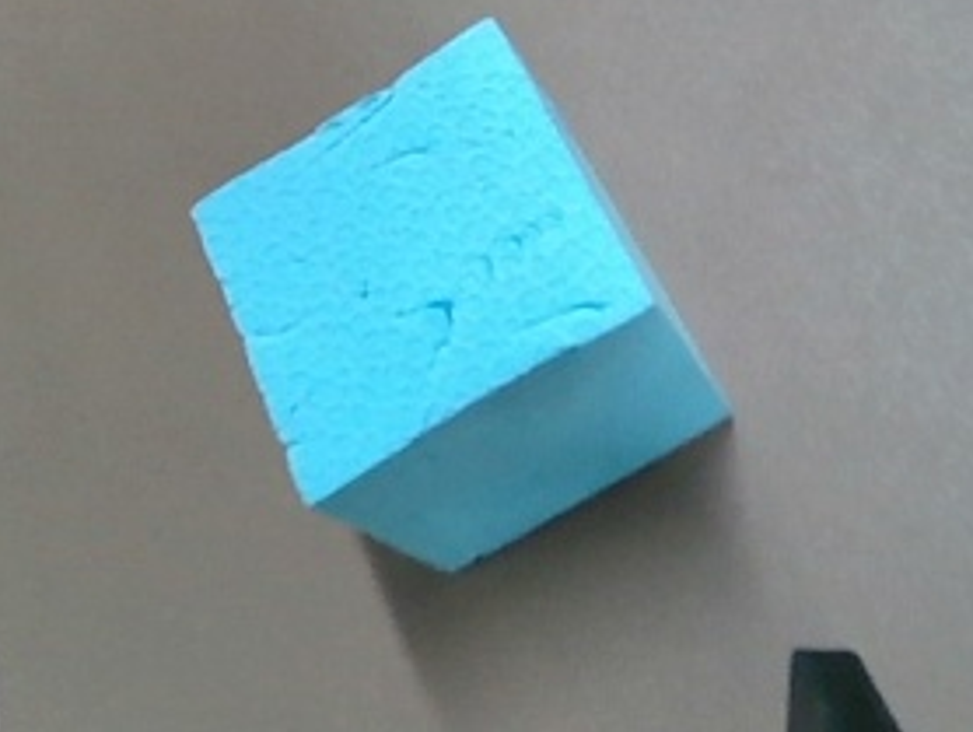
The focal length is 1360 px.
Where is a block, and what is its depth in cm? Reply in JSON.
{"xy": [470, 351], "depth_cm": 20.0}
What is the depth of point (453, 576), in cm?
25.1
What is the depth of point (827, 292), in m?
0.249
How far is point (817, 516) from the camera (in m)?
0.233
